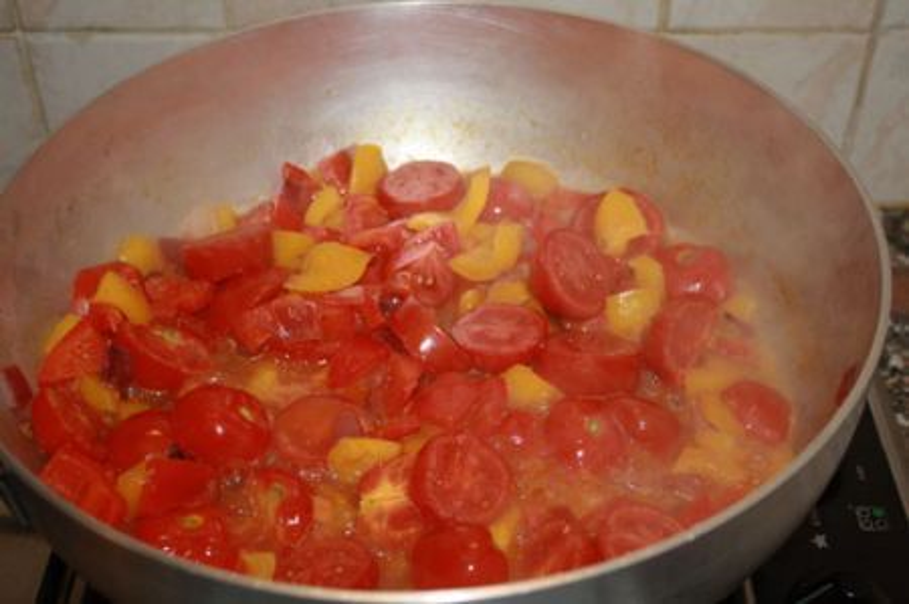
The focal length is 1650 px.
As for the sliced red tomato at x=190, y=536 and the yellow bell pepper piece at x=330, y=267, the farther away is the yellow bell pepper piece.
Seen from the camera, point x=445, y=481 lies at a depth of 56 cm.
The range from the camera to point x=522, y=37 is 67 cm.
